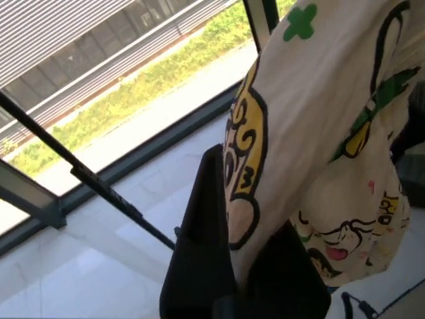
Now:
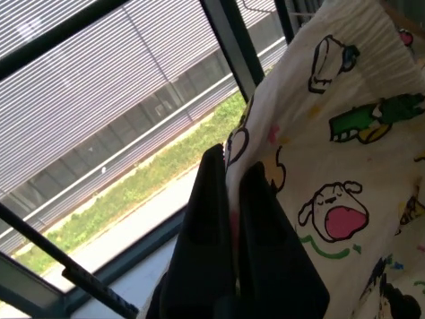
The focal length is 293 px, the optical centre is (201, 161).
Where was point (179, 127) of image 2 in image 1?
[167, 41]
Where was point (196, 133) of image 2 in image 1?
[185, 49]
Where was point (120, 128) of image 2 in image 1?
[103, 37]
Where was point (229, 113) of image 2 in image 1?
[222, 29]
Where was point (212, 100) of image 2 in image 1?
[203, 13]
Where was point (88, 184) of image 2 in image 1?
[69, 96]
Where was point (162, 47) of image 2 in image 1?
out of view
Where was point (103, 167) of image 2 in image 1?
[85, 78]
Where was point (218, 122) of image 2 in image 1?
[209, 38]
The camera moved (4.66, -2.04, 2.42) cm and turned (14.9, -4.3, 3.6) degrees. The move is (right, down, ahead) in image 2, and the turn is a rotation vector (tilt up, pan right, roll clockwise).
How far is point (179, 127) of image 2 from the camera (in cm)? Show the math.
Same point in image 1: (167, 41)
Lens distortion: small
Without the rotation = (167, 41) rotated by (-14.9, 4.3, -3.6) degrees = (186, 125)
Disparity in x = 186 - 179 = 7 px, too small to triangulate
Estimated depth ≈ 222.2 cm
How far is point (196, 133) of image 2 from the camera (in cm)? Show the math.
Same point in image 1: (185, 49)
Lens distortion: small
Without the rotation = (185, 49) rotated by (-14.9, 4.3, -3.6) degrees = (203, 131)
Disparity in x = 203 - 196 = 7 px, too small to triangulate
Estimated depth ≈ 222.4 cm
